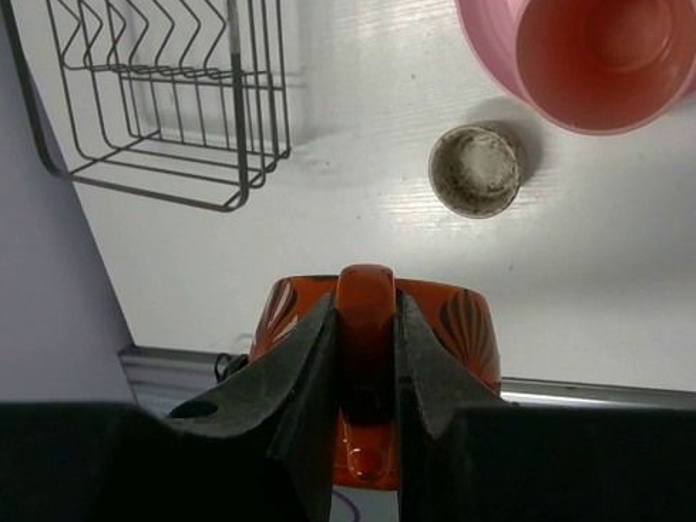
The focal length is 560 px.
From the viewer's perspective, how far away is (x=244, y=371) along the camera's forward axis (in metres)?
0.094

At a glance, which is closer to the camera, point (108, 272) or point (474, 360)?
point (474, 360)

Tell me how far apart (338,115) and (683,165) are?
0.923 ft

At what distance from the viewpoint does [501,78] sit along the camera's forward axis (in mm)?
390

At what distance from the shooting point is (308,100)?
1.664 feet

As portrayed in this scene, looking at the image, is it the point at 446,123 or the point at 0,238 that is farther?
the point at 0,238

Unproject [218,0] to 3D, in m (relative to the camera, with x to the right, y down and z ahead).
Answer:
(-0.118, -0.239, 0.511)

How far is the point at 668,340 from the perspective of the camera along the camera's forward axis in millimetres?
424

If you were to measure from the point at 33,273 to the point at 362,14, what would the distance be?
541 mm

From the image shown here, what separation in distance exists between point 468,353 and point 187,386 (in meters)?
0.674

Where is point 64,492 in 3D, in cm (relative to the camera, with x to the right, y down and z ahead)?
(-1.6, 1.3, 3.2)

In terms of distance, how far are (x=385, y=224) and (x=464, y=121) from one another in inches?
4.90

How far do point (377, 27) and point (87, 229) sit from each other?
0.533 meters

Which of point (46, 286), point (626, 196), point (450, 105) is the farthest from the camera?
point (46, 286)

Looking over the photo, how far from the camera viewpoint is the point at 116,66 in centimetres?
59.5

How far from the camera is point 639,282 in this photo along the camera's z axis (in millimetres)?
418

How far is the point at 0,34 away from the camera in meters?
0.698

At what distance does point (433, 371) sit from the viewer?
0.301ft

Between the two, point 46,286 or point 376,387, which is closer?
point 376,387

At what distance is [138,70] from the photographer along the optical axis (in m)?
0.584

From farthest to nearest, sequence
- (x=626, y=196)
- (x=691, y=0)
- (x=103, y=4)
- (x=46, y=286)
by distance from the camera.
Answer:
(x=46, y=286) > (x=103, y=4) > (x=626, y=196) > (x=691, y=0)

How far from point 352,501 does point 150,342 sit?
34.4 centimetres

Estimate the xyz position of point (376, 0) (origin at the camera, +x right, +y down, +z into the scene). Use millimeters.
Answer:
(23, -208, 437)
